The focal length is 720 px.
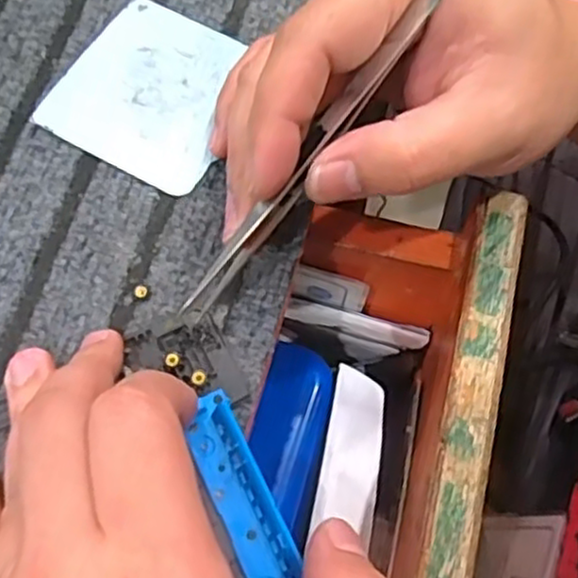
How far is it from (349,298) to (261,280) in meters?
0.091

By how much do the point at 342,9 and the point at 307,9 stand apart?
1.0cm

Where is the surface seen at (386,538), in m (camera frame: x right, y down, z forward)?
(0.043, 0.111, 0.327)

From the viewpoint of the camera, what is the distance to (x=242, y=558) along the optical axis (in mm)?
229

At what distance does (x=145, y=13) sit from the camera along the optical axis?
31.3cm

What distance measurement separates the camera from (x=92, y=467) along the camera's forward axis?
0.180m

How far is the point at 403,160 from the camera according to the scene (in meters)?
0.218

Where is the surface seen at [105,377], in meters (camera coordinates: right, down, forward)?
(-0.056, 0.027, 0.219)

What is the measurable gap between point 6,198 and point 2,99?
4.8cm

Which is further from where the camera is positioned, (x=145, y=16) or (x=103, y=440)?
(x=145, y=16)

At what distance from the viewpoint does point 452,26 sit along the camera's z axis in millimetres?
221

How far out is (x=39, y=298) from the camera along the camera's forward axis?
0.871 feet

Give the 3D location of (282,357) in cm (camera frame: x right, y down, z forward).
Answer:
(-0.3, 2.9, 30.9)

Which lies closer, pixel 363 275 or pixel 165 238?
pixel 165 238

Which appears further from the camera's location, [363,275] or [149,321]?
[363,275]

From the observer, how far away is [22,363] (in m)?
0.245

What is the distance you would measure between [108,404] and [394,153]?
110 mm

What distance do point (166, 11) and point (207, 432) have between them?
0.608 feet

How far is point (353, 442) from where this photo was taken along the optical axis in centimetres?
29.6

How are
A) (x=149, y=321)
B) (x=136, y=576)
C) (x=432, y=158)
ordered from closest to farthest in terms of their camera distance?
1. (x=136, y=576)
2. (x=432, y=158)
3. (x=149, y=321)

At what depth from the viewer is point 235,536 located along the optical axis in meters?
0.232

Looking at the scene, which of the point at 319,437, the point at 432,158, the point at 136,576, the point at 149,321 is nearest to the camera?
the point at 136,576

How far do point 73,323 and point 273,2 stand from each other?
0.552 ft
